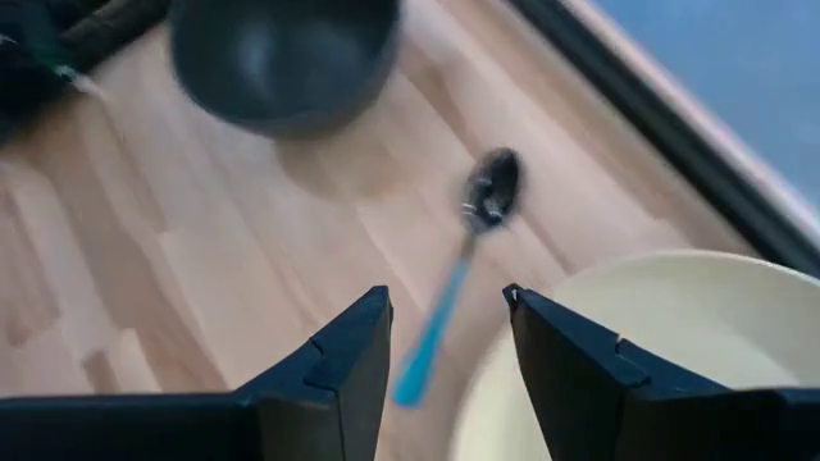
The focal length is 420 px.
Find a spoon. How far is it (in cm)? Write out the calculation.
Pixel: (456, 279)
Edge pixels: (414, 408), (507, 149)
Size in pixels = sqrt((507 - 414)^2 + (408 - 149)^2) = 275 px
Real size ≈ 17.6 cm
Depth = focal length * real size / size in pixels = 420 * 17.6 / 275 = 26.9 cm
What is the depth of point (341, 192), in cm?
30.1
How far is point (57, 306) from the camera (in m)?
0.311
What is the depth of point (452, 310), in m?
0.269
